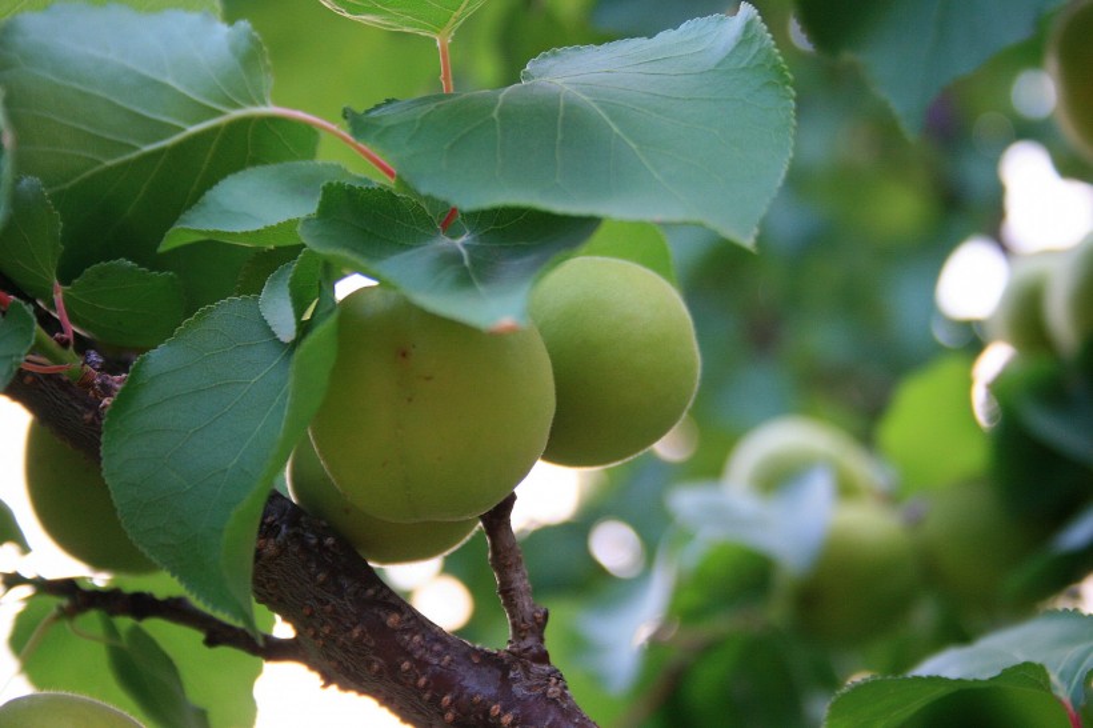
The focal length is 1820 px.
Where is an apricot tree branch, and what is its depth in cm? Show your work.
Position in the image: (515, 584)
Edge pixels: (495, 506), (535, 662)
Span in pixels = sqrt((535 - 495)**2 + (662 - 506)**2) = 161 px
True span ~ 3.1 cm
Distance from the camera = focal length * true span / span in pixels = 1820 * 3.1 / 161 = 35.0 cm
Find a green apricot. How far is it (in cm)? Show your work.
Position in the image: (431, 411)
Edge pixels: (329, 384), (545, 440)
Span in pixels = sqrt((545 - 329)**2 + (440 - 384)**2) = 223 px
True span ~ 3.7 cm
Distance from the camera = focal length * true span / span in pixels = 1820 * 3.7 / 223 = 30.2 cm
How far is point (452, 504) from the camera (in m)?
0.309
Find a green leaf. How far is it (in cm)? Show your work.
Position in the image: (612, 132)
Edge pixels: (356, 136), (792, 116)
Span in pixels = sqrt((792 - 356)**2 + (136 - 116)**2) = 436 px
True span ~ 7.2 cm
Distance from the camera = focal length * true span / span in pixels = 1820 * 7.2 / 436 = 30.1 cm
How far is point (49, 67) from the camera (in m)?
0.327
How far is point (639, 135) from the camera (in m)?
0.297
